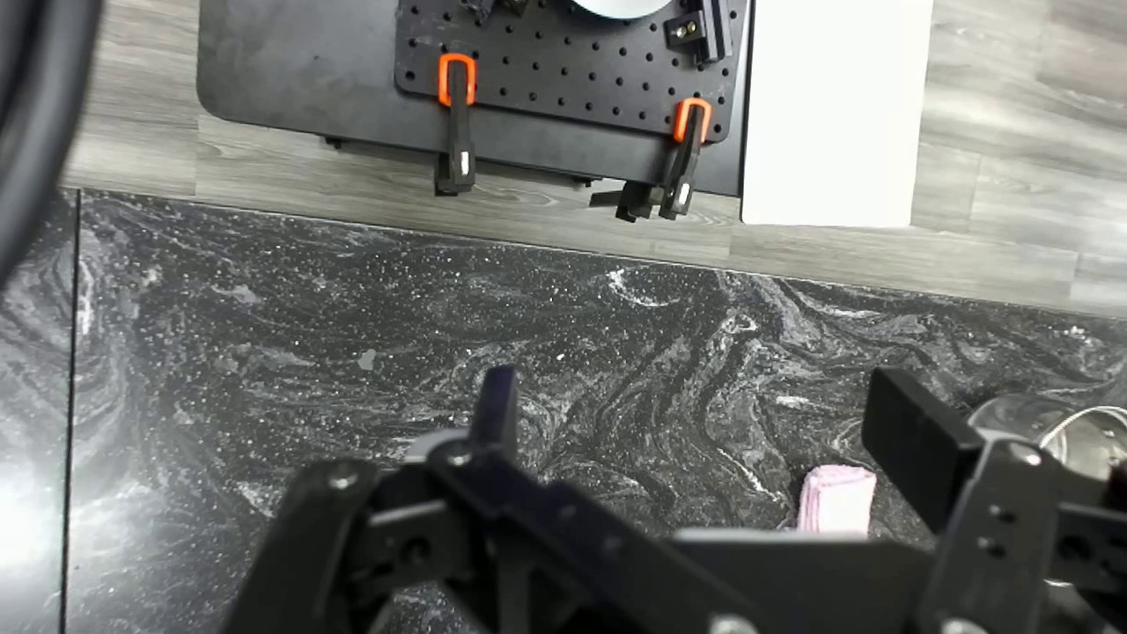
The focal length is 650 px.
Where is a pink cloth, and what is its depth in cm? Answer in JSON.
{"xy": [839, 487], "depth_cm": 60.9}
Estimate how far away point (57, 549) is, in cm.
45.2
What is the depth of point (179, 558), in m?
0.47
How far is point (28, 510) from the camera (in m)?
0.44
